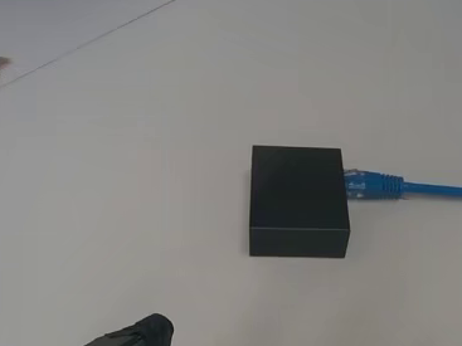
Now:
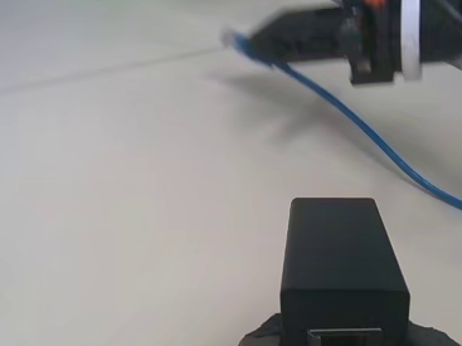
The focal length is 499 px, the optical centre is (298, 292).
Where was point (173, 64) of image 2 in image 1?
out of view
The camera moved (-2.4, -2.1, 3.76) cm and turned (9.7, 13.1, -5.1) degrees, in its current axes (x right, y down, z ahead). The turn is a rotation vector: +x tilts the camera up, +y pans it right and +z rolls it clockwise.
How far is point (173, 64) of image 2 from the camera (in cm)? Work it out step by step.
In image 1: out of view, so can't triangulate
Estimated depth ≈ 36.3 cm
